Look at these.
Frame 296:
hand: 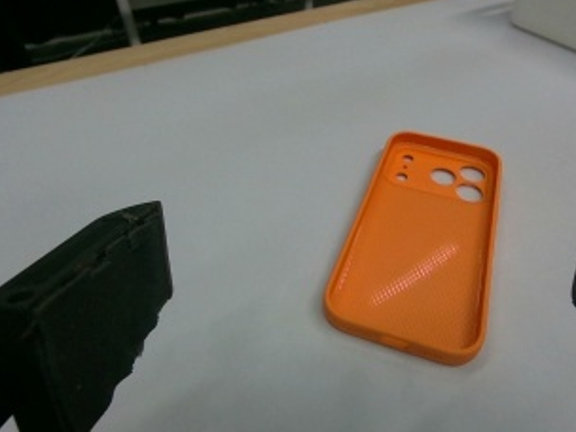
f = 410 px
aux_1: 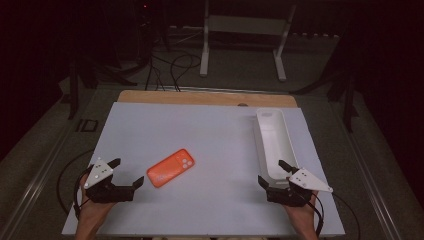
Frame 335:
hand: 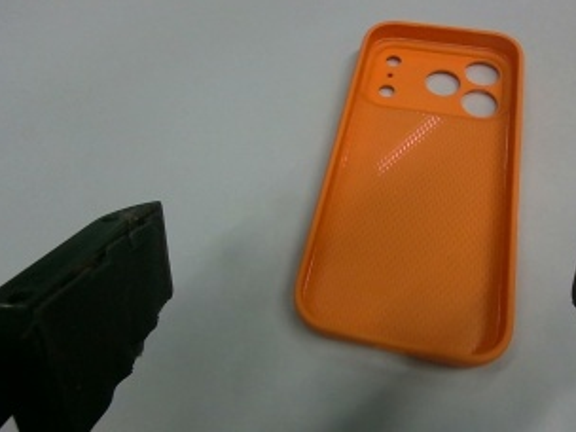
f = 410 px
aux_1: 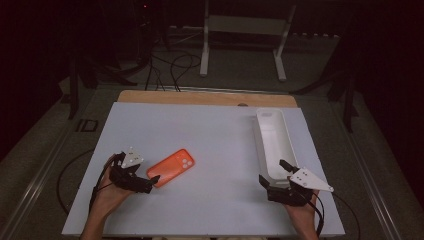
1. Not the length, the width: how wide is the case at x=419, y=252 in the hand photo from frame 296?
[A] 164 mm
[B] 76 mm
B
